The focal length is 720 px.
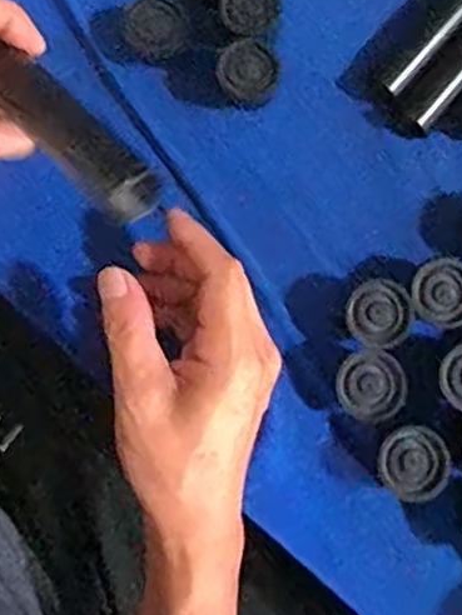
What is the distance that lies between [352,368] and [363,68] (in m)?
0.169

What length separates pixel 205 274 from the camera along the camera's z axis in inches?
13.37

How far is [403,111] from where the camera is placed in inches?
15.24

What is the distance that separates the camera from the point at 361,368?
37.4cm

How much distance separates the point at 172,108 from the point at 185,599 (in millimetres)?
253

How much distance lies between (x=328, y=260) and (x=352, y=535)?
144mm

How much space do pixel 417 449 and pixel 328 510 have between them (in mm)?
62

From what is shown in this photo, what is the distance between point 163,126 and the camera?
417mm

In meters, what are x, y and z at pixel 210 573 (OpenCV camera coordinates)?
(-0.007, 0.117, 0.356)

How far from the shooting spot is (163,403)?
0.336 metres

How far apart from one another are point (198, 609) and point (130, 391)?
0.336ft

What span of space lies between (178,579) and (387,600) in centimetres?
12.0

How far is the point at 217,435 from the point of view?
1.109ft

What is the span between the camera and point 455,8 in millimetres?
383

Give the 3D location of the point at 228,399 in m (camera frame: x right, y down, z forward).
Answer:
(0.000, 0.039, 0.334)

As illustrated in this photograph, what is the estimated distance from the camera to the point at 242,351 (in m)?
0.331

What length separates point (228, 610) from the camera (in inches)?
14.42

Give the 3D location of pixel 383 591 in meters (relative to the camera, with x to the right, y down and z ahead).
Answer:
(0.081, 0.144, 0.399)
